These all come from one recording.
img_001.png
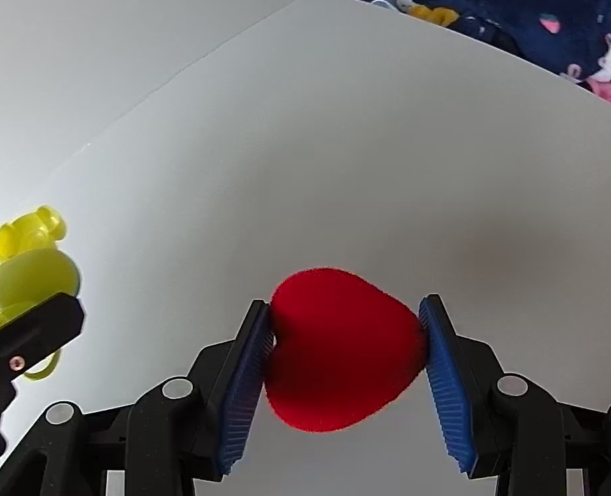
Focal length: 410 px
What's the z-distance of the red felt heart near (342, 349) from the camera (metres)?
The red felt heart near (342, 349) sits about 0.103 metres away.
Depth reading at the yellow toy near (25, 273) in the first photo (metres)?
Somewhere near 0.139 metres.
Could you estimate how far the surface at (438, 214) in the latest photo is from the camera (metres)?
Looks like 0.216 metres.
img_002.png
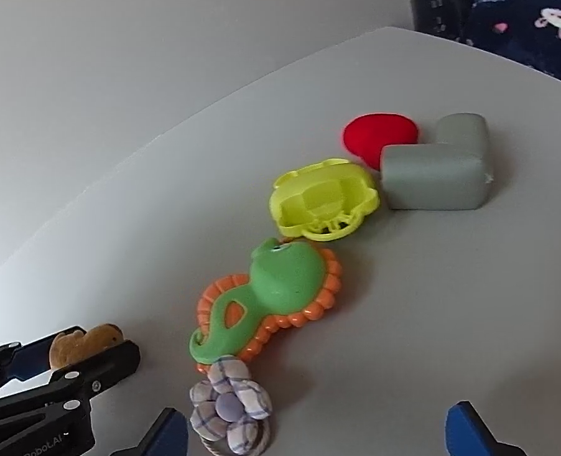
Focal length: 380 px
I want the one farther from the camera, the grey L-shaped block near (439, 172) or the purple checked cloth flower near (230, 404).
Farther: the grey L-shaped block
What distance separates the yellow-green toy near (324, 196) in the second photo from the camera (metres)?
I'd say 0.184 metres.
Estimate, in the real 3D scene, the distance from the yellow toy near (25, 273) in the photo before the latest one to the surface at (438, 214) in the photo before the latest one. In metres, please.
Roughly 0.206 metres.
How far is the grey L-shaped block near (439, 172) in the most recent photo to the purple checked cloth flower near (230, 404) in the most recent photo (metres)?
Around 0.144 metres, point to point.
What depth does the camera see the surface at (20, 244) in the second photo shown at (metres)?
I'd estimate 0.331 metres.
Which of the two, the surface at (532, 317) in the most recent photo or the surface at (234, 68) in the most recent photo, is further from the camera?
My answer is the surface at (234, 68) in the most recent photo.
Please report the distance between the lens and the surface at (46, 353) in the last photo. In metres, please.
Its depth is about 0.176 metres.
